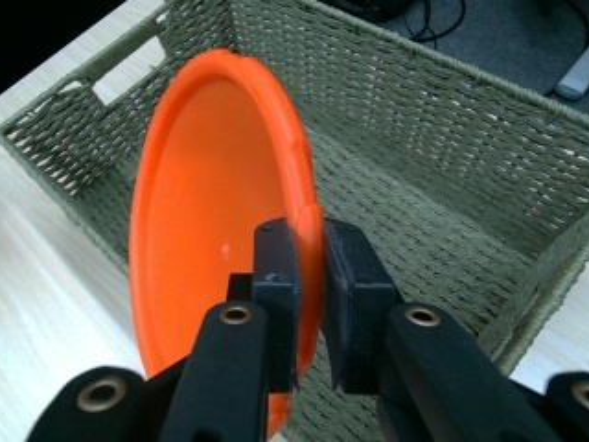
### Is a woven green basket visible? Return a boolean.
true

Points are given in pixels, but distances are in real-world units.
### How far are the point at <387, 214> and the point at <96, 238> from each other?
I get 0.243m.

### Could you tell me how far apart the point at <383, 87> and the point at <39, 347> really are?
Estimated: 0.384m.

